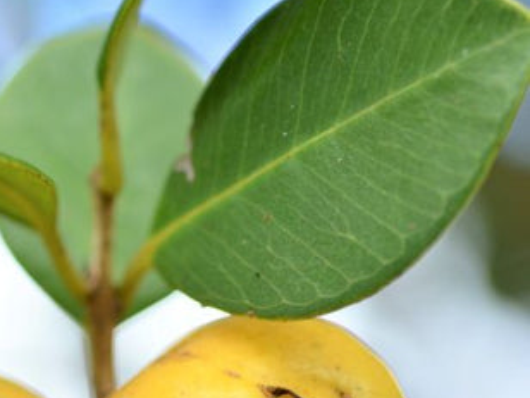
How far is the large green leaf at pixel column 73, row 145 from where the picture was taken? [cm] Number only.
25.3

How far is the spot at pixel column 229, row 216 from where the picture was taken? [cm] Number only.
20.2

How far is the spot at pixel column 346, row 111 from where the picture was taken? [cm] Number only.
18.8

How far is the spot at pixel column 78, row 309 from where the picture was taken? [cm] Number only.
23.0

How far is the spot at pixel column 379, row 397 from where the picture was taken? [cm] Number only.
19.8

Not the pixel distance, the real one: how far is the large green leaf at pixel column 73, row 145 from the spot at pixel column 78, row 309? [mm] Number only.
31

